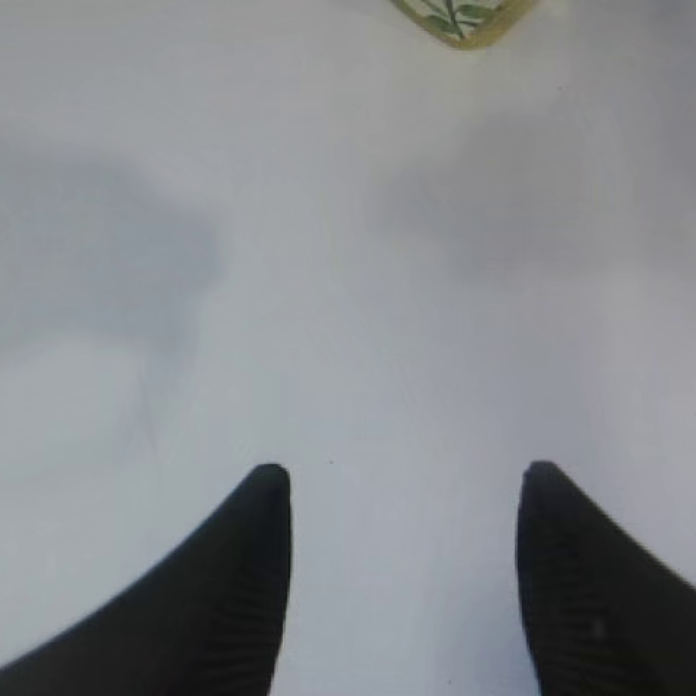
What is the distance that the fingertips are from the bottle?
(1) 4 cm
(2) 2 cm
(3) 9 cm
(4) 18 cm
4
